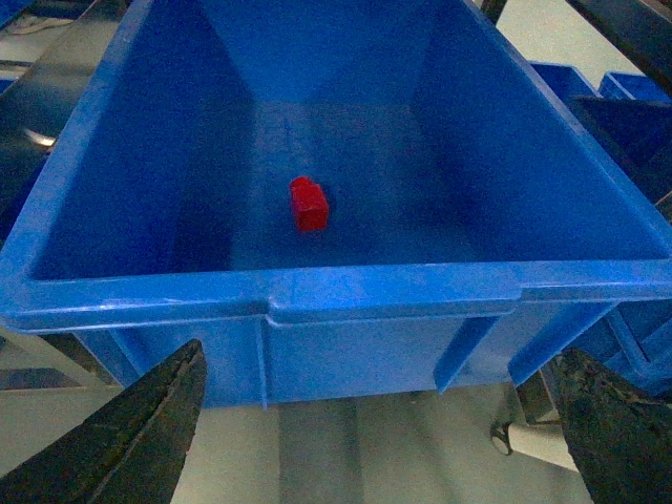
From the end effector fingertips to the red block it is 0.34 metres.
